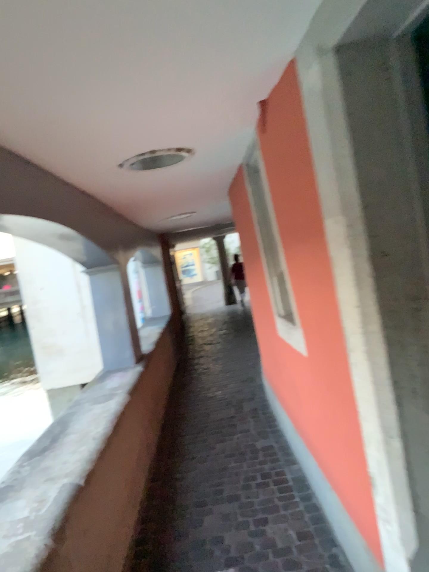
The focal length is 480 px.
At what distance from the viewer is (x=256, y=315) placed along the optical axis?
11.5 feet

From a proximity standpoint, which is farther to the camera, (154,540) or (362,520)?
(154,540)

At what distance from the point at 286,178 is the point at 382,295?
1.99 ft

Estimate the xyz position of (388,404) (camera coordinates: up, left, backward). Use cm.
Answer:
(-36, -51, -140)

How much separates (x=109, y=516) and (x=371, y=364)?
152 cm

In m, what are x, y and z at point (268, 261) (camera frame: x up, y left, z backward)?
(0.12, -0.36, -3.20)

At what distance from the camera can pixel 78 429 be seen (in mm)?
2557

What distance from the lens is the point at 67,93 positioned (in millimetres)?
1447

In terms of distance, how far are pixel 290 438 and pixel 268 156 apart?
5.86 ft

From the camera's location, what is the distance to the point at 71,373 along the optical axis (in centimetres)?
389

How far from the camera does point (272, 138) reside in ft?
6.10

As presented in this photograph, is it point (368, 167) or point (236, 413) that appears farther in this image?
point (236, 413)

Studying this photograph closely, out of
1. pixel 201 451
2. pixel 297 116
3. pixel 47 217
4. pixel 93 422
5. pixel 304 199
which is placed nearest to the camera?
pixel 297 116

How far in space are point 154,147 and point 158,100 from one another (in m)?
0.61

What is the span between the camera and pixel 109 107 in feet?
5.36

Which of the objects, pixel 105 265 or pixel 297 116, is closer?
pixel 297 116

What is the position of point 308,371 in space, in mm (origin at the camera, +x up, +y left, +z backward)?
(-427, -445, -2258)

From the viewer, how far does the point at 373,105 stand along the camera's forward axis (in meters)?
1.32

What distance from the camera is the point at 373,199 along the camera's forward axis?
134 cm

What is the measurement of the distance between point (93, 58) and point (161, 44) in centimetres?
18

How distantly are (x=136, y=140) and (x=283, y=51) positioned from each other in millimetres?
840

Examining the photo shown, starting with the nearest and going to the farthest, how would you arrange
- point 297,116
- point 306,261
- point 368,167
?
point 368,167, point 297,116, point 306,261

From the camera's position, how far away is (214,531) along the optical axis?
2.46 m
